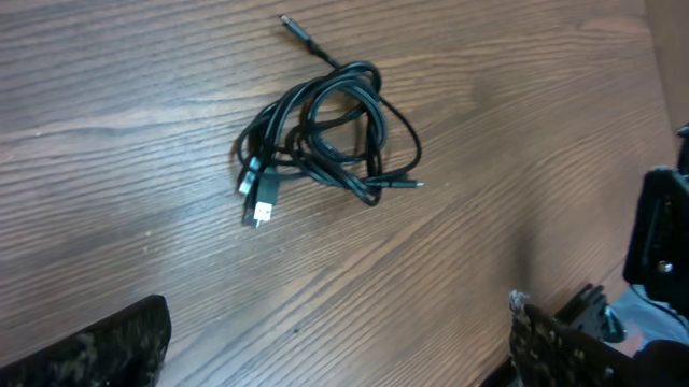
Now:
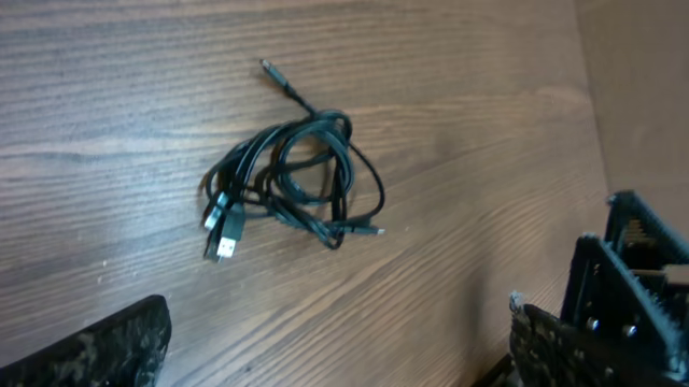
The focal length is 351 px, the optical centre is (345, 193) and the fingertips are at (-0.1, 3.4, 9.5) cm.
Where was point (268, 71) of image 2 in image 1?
[289, 28]
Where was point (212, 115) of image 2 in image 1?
[236, 79]
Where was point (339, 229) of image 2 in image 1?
[376, 184]
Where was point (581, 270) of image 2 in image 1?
[650, 211]
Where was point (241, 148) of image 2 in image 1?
[269, 111]
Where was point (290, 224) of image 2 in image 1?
[326, 183]
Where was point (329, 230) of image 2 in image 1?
[366, 186]
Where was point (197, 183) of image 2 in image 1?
[228, 149]
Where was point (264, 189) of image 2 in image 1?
[295, 150]
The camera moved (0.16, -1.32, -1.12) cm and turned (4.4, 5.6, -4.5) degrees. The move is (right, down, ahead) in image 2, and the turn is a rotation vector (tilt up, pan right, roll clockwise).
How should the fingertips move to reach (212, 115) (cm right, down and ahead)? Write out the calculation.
Match in image 1: (236, 79)
Lens distortion: small
With the camera's turn undone = (236, 79) rotated by (-4.4, -5.6, 4.5) degrees = (209, 95)
Parallax in y = 95 - 115 = -20 px
Pixels from centre = 95 - 193 = -98 px
Depth = (focal length * move down - pixels from centre * move ahead) / parallax = (351 * (-1.32) - (-98) * (-1.12)) / (-20) = (-463.32 - 109.76) / (-20) = -573.08 / (-20) = 28.7 cm
Right of the camera = (x - centre x) * depth / focal length = (212 - 345) * 28.7 / 351 = -10.9 cm
Down from the camera = (y - centre y) * depth / focal length = (115 - 193) * 28.7 / 351 = -6.4 cm
Offset = (right, down, depth) - fingertips = (-10.9, -6.4, 28.7) - (-0.1, 3.4, 9.5) = (-10.8, -9.8, 19.2) cm
Between the fingers? no
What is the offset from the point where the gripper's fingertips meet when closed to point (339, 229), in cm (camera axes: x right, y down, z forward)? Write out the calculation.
Match in image 1: (376, 184)
Lens distortion: small
With the camera's turn undone = (376, 184) rotated by (-4.4, -5.6, 4.5) degrees = (341, 212)
Parallax in y = 212 - 229 = -17 px
Pixels from centre = 212 - 193 = 19 px
Depth = (focal length * move down - pixels from centre * move ahead) / parallax = (351 * (-1.32) - 19 * (-1.12)) / (-17) = (-463.32 - (-21.28)) / (-17) = -442.04 / (-17) = 26.0 cm
Right of the camera = (x - centre x) * depth / focal length = (339 - 345) * 26.0 / 351 = -0.4 cm
Down from the camera = (y - centre y) * depth / focal length = (229 - 193) * 26.0 / 351 = 2.7 cm
Offset = (right, down, depth) - fingertips = (-0.4, 2.7, 26.0) - (-0.1, 3.4, 9.5) = (-0.3, -0.7, 16.5) cm
Between the fingers? no
